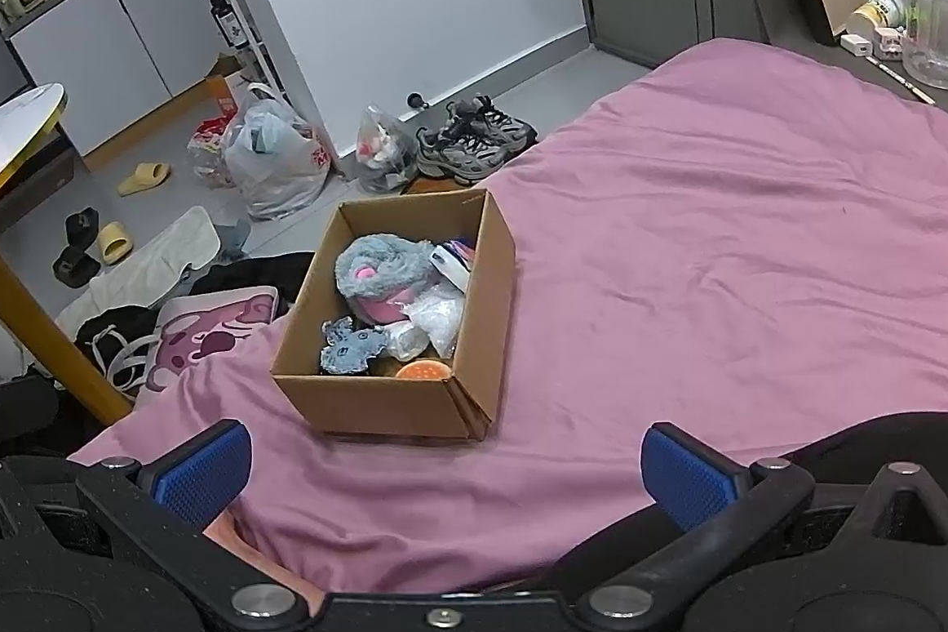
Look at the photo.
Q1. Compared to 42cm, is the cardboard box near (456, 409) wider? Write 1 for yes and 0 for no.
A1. 0

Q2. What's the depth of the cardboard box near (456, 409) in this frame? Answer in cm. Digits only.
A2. 41.9

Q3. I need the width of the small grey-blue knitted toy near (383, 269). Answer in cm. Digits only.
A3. 8.4

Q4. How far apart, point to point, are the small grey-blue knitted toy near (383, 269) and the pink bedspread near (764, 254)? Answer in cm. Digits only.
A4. 34.1

